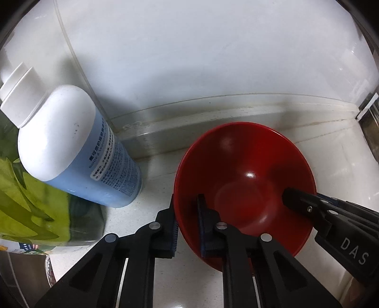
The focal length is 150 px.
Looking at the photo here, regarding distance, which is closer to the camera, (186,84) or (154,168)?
(186,84)

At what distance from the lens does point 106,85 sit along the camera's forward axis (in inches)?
3.16

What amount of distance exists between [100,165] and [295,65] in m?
0.186

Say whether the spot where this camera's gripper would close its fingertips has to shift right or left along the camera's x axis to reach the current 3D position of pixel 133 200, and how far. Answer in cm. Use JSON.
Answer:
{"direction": "left", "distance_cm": 5.2}

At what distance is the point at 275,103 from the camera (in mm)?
132

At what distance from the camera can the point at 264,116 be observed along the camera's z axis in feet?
0.454

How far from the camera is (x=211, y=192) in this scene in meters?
0.123

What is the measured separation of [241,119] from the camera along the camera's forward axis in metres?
0.134

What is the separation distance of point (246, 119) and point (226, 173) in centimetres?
5.9

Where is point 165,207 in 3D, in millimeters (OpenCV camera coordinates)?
(-20, 43, 127)

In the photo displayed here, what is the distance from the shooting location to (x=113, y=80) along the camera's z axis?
7.9 centimetres

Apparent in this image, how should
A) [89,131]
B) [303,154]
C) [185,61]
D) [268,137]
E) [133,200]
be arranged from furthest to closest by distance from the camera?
[303,154] → [133,200] → [268,137] → [185,61] → [89,131]

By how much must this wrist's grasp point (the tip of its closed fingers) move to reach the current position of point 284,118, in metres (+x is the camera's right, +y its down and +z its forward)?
(0.121, -0.088, 0.017)

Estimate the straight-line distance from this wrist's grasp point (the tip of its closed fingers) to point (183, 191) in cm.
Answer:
4.0

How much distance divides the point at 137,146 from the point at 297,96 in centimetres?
19.4

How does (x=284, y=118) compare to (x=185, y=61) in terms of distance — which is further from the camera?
(x=284, y=118)

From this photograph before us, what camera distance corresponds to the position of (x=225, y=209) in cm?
12.2

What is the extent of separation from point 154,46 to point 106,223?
0.506 ft

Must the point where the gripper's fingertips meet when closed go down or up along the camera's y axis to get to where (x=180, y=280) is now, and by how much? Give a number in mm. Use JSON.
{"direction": "down", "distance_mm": 71}

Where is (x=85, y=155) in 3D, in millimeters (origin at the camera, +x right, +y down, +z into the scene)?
(-53, -3, 62)

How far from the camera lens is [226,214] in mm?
120

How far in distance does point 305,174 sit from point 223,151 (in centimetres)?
7.3

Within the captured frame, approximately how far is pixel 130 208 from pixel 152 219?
2.4 cm

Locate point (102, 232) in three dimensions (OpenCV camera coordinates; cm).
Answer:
(-8.5, 7.1, 11.4)

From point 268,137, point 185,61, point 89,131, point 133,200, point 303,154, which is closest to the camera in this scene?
point 89,131

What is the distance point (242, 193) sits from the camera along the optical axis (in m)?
0.126

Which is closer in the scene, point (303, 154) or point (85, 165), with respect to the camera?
point (85, 165)
